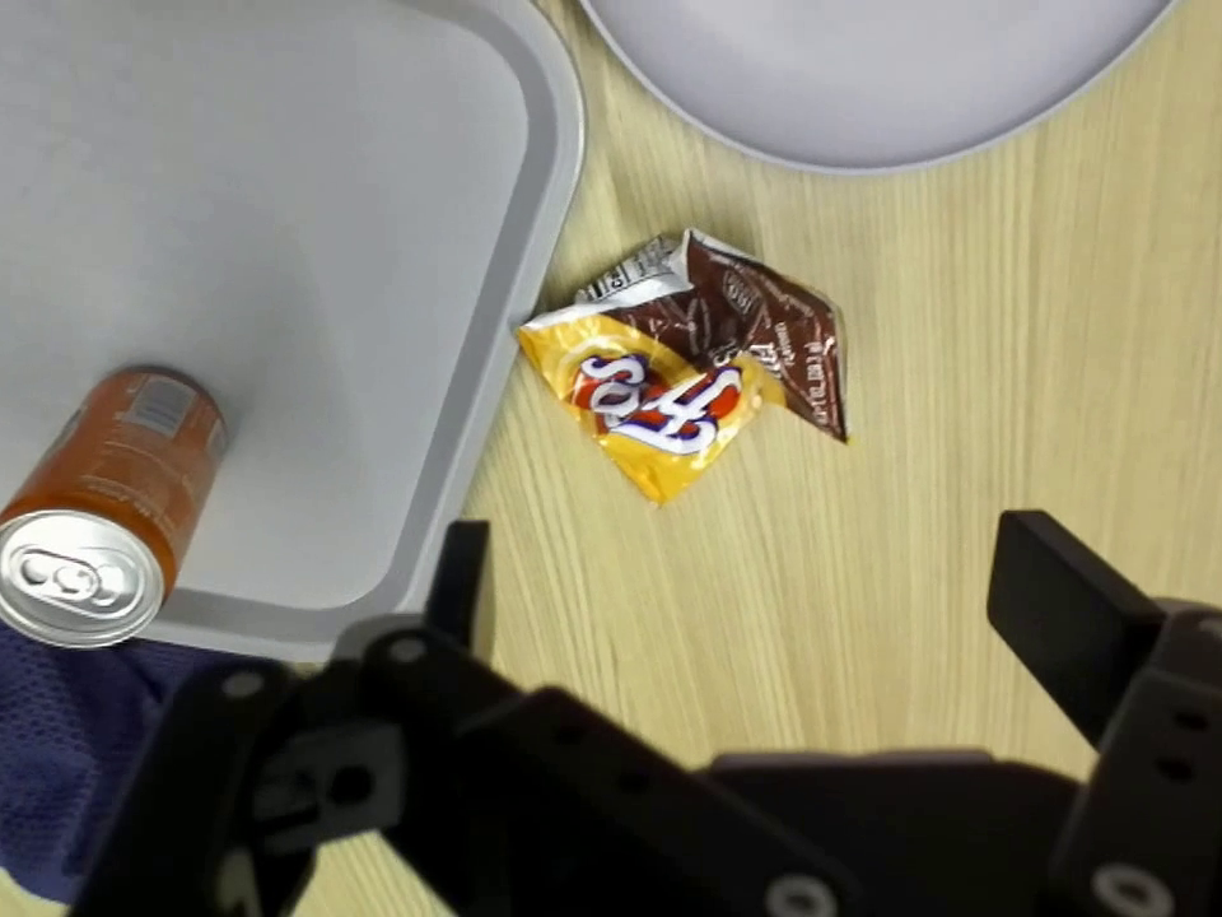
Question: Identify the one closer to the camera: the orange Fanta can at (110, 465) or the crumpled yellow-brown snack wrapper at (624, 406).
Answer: The orange Fanta can.

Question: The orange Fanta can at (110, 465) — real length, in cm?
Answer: It's about 11.1 cm long.

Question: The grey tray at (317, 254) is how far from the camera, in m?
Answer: 0.357 m or so.

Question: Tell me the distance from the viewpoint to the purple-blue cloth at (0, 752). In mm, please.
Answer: 392 mm, roughly.

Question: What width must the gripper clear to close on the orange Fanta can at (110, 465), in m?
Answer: Somewhere near 0.057 m.

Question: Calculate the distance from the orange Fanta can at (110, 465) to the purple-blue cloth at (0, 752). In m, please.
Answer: Just about 0.176 m.

